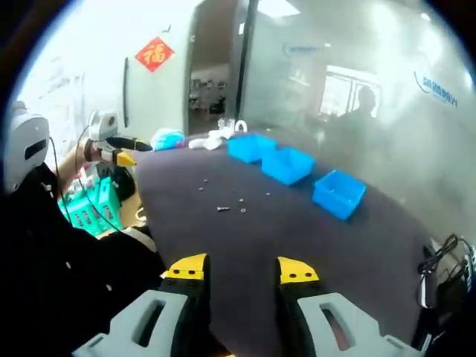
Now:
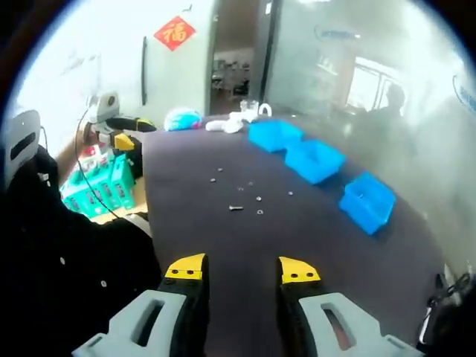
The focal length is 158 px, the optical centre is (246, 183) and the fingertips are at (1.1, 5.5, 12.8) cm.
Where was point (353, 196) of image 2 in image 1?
[324, 190]
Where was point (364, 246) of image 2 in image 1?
[339, 230]
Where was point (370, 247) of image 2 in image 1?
[345, 230]
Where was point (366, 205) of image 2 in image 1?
[336, 196]
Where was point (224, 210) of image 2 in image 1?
[213, 213]
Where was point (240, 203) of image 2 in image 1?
[226, 205]
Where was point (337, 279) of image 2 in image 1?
[322, 267]
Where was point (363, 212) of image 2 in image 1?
[334, 202]
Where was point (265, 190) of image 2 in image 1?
[247, 194]
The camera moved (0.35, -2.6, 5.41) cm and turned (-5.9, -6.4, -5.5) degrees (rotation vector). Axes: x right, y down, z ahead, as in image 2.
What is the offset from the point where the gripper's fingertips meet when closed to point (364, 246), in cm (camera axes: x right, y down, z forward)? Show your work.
Same point in image 1: (339, 230)
Lens distortion: too large to triangulate
Depth by eye: about 22.6 cm
Right of the camera: about 23.2 cm
Down from the camera: about 12.3 cm
From the fingertips = (right, down, depth) - fingertips = (23.2, 12.3, 22.6) - (1.1, 5.5, 12.8) = (22.1, 6.8, 9.8) cm
Would the fingertips close on that exact spot? no
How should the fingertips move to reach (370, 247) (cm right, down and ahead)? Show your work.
Same point in image 1: (345, 230)
Lens distortion: too large to triangulate
Depth by eye: about 22.3 cm
Right of the camera: about 24.9 cm
Down from the camera: about 12.7 cm
From the fingertips = (right, down, depth) - fingertips = (24.9, 12.7, 22.3) - (1.1, 5.5, 12.8) = (23.8, 7.2, 9.5) cm
Would the fingertips close on that exact spot? no
